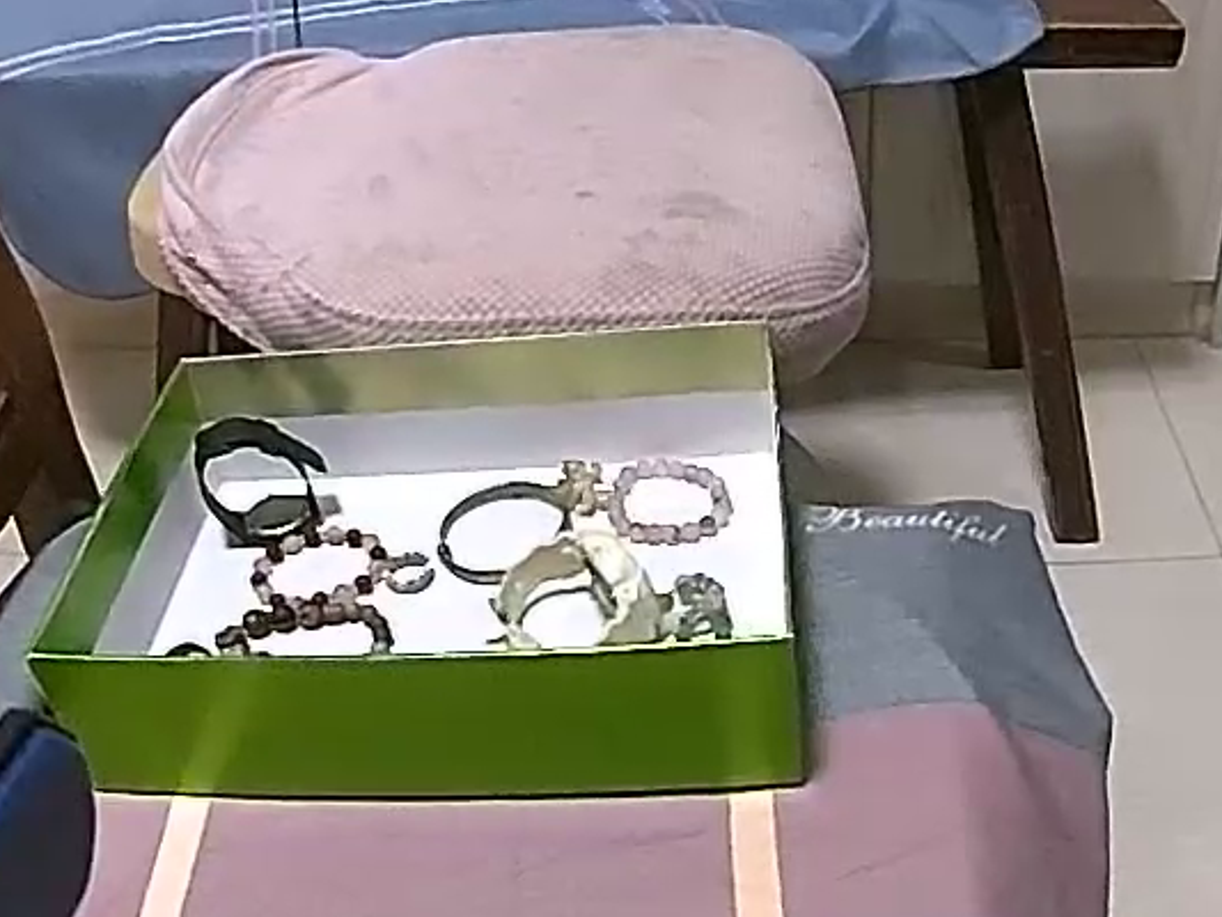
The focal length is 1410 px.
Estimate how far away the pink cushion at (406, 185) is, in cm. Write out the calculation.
Physical span ≈ 40.2 cm
Opposite edges: (142, 175), (863, 203)
Apparent span = sqrt((863 - 142)^2 + (203 - 175)^2) = 722 px
Distance = focal length * physical span / apparent span = 1410 * 40.2 / 722 = 78.5 cm
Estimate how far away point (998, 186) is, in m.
1.138
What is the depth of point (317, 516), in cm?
62.3
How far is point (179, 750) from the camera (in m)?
0.472
